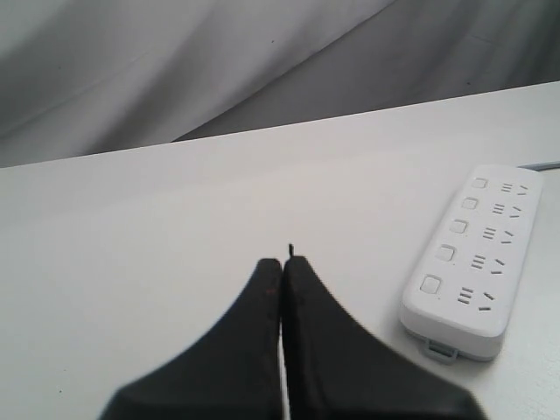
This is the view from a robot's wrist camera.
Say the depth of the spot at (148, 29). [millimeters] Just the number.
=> 780
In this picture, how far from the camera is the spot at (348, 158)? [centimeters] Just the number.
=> 56.8
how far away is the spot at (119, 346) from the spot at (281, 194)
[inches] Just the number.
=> 9.5
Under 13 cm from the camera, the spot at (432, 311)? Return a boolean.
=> false
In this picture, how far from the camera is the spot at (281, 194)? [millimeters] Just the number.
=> 508
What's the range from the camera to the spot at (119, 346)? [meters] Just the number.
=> 0.343
